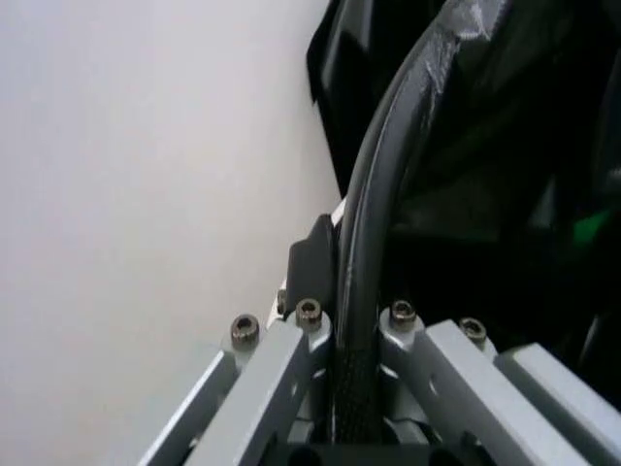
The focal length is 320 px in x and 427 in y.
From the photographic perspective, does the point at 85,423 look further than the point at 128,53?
Yes

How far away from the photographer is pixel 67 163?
0.328 meters

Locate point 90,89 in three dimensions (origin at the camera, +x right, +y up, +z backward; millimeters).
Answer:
(-223, 114, -320)

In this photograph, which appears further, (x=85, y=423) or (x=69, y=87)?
(x=85, y=423)

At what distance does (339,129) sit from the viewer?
0.413 m

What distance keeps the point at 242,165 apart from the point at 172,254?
4.71 inches

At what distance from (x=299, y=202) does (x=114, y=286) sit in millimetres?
241

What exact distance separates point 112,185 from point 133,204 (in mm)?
26

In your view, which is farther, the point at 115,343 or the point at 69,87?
the point at 115,343

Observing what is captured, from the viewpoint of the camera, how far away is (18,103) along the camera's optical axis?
0.303 meters

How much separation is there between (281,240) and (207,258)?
100 millimetres

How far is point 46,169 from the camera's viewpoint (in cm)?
32.3

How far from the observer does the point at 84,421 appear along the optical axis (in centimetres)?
39.7

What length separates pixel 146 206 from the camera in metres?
0.363

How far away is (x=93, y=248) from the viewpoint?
1.163 ft

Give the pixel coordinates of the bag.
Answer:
[388, 193]

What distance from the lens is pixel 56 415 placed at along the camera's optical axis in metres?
0.384

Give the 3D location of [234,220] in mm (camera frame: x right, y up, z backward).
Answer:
(-94, 15, -404)
